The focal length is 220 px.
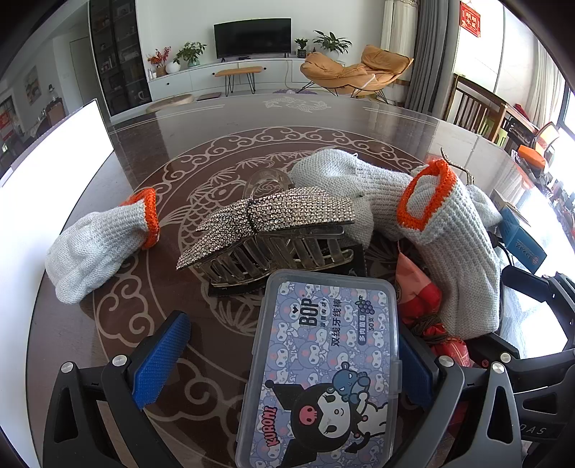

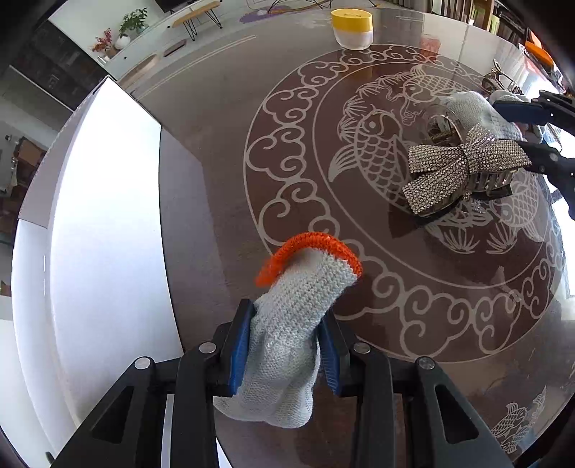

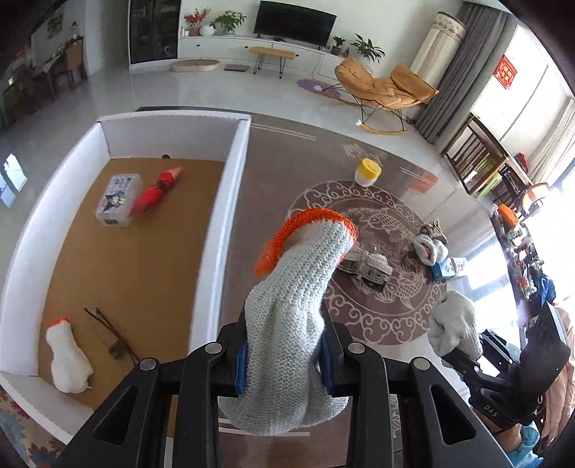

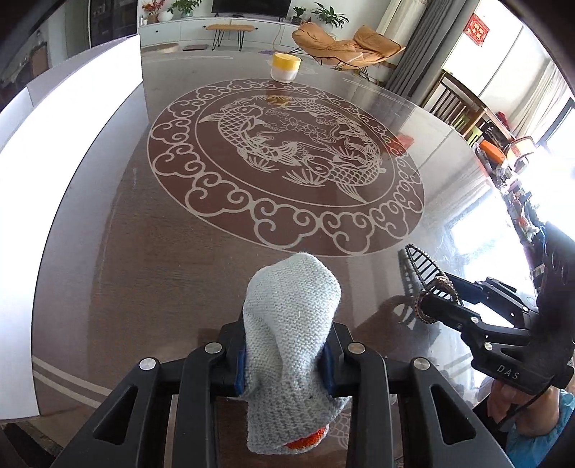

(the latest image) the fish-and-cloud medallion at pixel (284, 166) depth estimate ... 208 mm.
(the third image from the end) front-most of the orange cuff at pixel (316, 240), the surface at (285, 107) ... The orange cuff at pixel (316, 240).
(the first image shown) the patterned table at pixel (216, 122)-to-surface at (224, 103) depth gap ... 64 mm.
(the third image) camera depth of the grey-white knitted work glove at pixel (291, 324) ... 87 mm.
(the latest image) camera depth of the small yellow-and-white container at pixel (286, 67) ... 274 mm.
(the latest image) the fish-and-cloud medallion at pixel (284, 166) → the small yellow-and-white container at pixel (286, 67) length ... 229 mm.
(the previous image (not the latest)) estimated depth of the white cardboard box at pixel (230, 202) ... 241 mm.
